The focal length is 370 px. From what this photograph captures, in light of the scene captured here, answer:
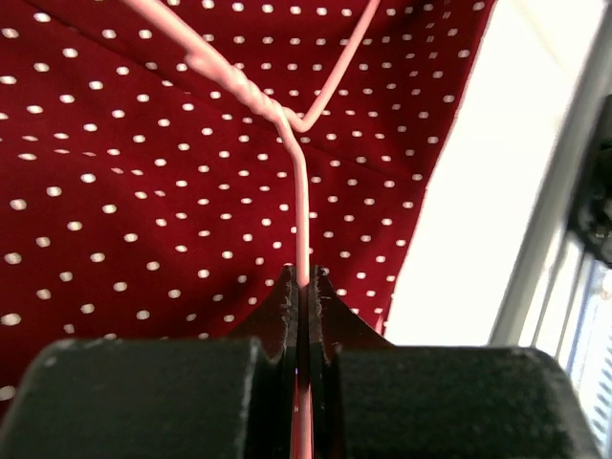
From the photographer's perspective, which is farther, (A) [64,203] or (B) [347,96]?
(B) [347,96]

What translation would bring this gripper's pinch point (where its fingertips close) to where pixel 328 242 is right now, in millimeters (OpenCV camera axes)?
(11, -12, 40)

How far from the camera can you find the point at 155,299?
15.1cm

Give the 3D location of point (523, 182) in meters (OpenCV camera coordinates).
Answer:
(0.178, -0.041, 0.308)

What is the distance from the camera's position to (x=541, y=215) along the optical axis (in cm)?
31.6

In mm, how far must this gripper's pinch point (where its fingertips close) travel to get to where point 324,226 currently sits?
47

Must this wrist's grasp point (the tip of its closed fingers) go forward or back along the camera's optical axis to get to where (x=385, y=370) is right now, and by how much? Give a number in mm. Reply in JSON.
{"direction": "back", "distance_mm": 118}

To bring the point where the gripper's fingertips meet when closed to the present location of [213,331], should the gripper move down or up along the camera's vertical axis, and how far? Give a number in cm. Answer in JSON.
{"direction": "down", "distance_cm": 2.6}

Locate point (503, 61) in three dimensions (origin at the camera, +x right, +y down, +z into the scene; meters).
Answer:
(0.170, -0.149, 0.324)

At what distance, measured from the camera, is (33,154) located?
0.140m

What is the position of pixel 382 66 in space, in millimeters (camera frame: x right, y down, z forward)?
(41, -93, 208)

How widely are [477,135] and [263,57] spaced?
0.181 metres

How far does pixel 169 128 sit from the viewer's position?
0.569ft

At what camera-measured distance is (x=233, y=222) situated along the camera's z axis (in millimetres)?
175

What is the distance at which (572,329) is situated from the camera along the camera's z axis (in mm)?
304

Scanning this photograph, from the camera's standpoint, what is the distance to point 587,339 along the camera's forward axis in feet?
1.022

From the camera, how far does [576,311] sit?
1.022ft

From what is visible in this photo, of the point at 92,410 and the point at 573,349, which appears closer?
the point at 92,410

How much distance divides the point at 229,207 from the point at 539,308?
0.257 m

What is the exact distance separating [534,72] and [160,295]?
379 mm

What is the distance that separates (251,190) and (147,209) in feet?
0.158

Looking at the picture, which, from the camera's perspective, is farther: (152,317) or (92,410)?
(152,317)

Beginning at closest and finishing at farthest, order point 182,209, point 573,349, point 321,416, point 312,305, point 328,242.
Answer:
point 321,416, point 312,305, point 182,209, point 328,242, point 573,349

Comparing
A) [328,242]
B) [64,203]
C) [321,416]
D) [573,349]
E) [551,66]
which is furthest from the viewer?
[551,66]

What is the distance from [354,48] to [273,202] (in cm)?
9.8

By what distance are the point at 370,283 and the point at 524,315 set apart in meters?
0.160

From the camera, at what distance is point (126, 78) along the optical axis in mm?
168
